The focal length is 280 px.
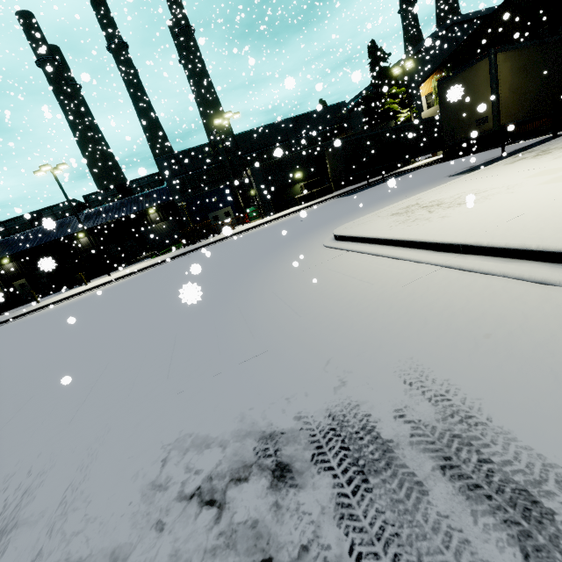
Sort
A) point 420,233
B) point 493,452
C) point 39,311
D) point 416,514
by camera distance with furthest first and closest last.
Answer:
point 39,311, point 420,233, point 493,452, point 416,514

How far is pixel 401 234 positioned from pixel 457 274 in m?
2.12

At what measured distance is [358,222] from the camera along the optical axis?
9.23m

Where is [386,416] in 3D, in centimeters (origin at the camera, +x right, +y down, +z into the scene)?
(86, 111, 229)

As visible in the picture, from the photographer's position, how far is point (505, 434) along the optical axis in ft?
6.11

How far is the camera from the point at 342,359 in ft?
10.5

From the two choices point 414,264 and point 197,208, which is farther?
point 197,208

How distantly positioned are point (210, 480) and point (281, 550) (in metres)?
0.84

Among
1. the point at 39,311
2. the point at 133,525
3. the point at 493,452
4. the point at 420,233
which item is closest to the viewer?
the point at 493,452

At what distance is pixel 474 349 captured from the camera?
267 cm

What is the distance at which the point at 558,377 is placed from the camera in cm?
210

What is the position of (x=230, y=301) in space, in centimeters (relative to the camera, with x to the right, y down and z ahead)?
(-122, 50, 677)

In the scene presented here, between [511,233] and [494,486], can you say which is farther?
[511,233]

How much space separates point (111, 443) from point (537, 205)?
24.3ft

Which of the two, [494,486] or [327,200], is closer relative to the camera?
[494,486]

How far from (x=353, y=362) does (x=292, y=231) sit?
475 inches

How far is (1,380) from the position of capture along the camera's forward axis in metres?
7.11

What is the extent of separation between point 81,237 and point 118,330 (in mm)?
37980

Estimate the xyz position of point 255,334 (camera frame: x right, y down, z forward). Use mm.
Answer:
(-407, 865, 4574)

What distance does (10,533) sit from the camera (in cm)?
248

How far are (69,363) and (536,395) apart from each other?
8119mm

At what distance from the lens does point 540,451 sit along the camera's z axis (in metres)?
1.71

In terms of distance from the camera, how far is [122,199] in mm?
39438
